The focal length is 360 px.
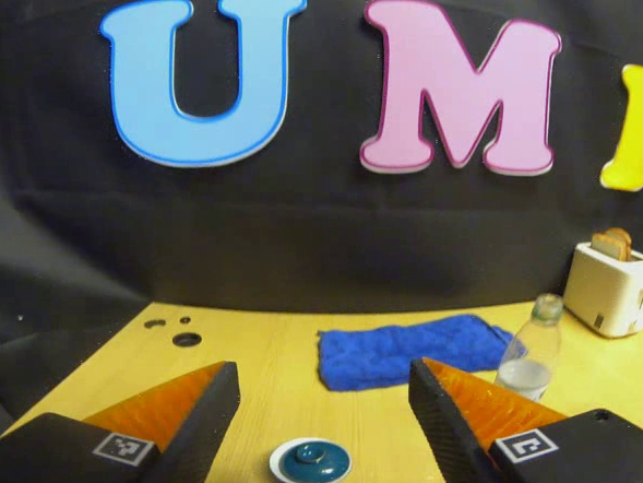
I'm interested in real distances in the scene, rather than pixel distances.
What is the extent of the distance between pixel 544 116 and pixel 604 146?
0.188m

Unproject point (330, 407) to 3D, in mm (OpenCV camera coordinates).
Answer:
(12, 270, 456)

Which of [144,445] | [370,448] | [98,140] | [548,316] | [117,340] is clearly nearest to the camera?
[144,445]

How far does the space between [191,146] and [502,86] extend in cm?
52.2

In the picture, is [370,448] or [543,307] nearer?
[543,307]

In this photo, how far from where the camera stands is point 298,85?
19.24 inches

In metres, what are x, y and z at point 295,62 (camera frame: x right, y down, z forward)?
(-0.040, -0.304, 0.471)

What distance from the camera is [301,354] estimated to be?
0.606 metres

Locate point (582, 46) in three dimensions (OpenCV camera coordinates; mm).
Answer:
(504, -402, 429)

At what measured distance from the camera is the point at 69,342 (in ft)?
2.140

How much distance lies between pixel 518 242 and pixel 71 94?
89.9 cm

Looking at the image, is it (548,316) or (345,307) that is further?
(345,307)

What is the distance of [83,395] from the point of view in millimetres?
400

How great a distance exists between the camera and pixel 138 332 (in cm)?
63.4

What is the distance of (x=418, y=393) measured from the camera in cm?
13.3

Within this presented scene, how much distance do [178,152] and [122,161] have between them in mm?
117

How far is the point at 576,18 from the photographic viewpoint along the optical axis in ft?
1.315

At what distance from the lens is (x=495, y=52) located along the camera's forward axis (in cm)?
44.8

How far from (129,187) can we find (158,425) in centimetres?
57.7

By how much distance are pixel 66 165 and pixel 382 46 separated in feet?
1.992

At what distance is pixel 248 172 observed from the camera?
554mm

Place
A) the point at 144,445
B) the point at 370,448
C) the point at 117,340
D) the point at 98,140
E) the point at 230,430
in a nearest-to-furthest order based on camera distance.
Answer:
1. the point at 144,445
2. the point at 370,448
3. the point at 230,430
4. the point at 98,140
5. the point at 117,340
